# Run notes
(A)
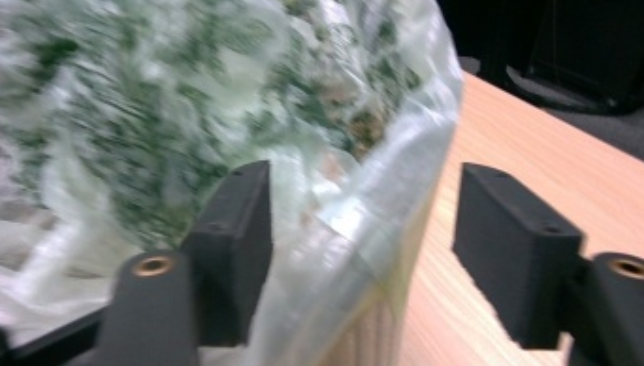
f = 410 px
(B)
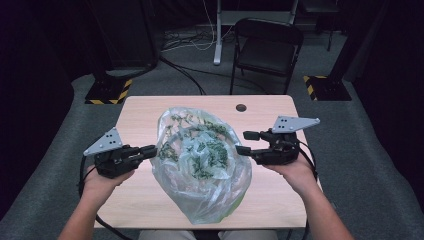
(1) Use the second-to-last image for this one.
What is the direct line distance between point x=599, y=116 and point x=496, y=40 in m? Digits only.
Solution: 0.53
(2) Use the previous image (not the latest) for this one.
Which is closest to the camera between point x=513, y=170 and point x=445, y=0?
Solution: point x=513, y=170
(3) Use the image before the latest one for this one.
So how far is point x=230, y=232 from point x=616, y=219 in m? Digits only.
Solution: 0.50
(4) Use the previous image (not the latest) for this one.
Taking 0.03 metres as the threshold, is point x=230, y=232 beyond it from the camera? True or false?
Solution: True.
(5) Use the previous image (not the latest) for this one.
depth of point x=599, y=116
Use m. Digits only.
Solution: 1.65
